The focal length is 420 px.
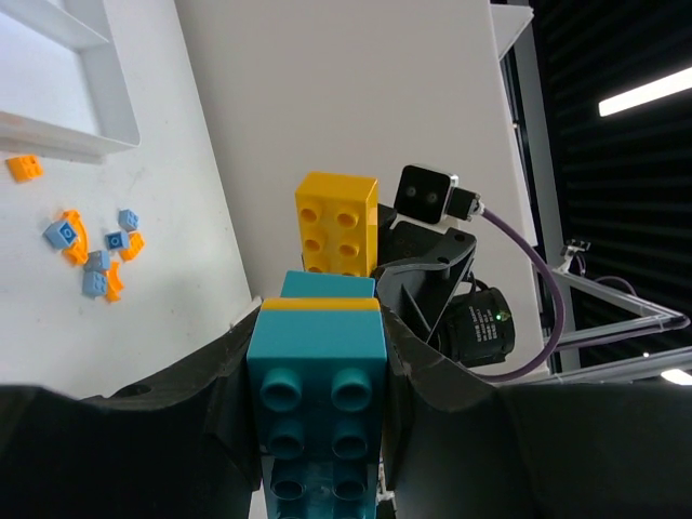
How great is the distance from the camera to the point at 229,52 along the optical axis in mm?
755

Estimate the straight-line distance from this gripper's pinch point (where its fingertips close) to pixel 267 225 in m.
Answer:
0.68

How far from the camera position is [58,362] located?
29.4 centimetres

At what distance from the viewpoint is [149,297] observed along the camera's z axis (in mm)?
433

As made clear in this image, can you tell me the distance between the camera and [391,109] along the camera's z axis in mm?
773

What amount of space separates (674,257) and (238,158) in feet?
9.44

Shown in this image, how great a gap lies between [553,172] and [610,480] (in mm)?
4000

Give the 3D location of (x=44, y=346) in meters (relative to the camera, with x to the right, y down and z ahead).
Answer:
(-0.207, 0.055, 0.285)

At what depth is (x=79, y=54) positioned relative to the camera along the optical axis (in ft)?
1.28

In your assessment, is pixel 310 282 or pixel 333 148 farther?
pixel 333 148

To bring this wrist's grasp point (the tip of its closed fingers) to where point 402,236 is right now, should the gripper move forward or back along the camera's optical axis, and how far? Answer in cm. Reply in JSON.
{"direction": "forward", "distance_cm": 16.3}

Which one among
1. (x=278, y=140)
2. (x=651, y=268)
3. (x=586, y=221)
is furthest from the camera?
(x=586, y=221)

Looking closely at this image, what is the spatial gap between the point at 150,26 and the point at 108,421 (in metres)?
0.70

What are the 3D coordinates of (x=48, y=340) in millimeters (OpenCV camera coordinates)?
(-207, 51, 288)

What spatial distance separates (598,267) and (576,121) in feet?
3.75

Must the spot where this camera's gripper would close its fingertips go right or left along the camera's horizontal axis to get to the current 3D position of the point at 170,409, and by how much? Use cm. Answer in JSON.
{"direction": "left", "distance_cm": 1.8}

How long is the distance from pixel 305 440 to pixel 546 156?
3.93 meters

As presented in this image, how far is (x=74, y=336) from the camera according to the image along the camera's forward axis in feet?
1.03

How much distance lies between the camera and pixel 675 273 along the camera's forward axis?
2.62m

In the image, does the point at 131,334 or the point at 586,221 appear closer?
the point at 131,334

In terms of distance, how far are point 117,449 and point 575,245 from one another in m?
1.67

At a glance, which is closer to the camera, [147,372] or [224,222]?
[147,372]

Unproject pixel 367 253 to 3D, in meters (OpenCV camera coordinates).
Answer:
(0.009, -0.006, 0.199)

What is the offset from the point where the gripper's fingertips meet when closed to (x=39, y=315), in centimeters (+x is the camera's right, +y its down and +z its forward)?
(-20.5, 1.8, 13.6)

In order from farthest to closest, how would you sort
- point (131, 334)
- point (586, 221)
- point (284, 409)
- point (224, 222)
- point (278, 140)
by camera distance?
point (586, 221) → point (278, 140) → point (224, 222) → point (131, 334) → point (284, 409)

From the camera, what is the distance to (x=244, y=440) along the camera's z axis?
0.09m

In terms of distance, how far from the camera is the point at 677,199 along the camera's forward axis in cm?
248.7
